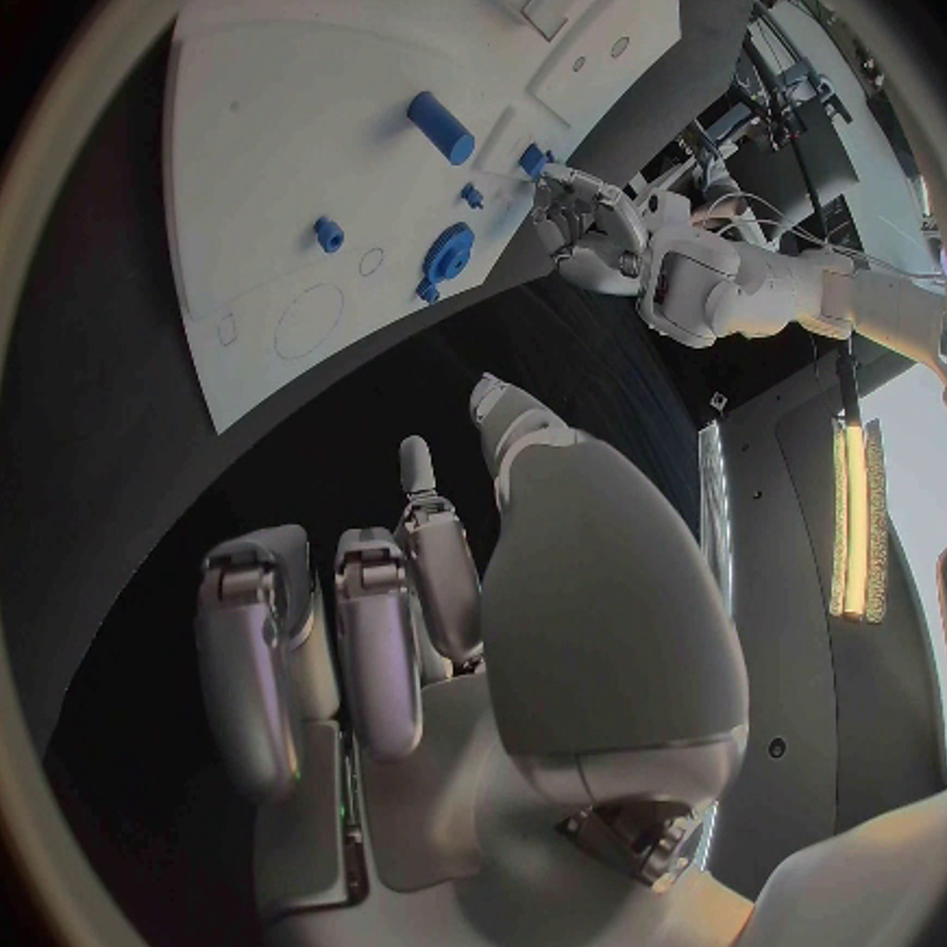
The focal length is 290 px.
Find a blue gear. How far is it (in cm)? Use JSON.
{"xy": [453, 249], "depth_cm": 24.9}
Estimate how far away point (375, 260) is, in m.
0.192
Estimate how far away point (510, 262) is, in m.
0.469
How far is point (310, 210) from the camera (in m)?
0.110
